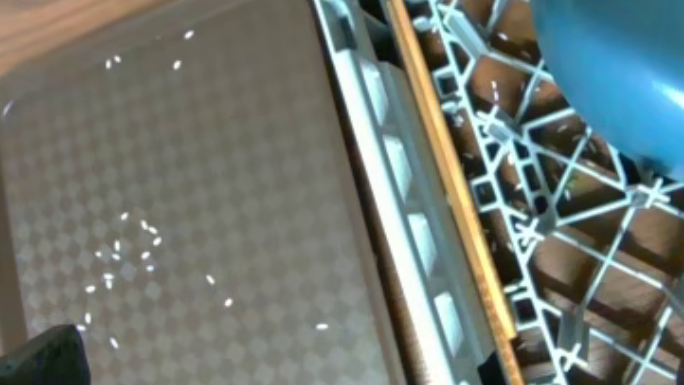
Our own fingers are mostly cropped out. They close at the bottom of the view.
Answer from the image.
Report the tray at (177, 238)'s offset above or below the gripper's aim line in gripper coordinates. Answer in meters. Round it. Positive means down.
0.16
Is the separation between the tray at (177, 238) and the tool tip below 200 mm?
no
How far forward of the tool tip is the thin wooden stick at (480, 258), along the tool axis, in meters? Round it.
0.20
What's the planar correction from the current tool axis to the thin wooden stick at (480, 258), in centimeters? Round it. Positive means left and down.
(-5, 12)
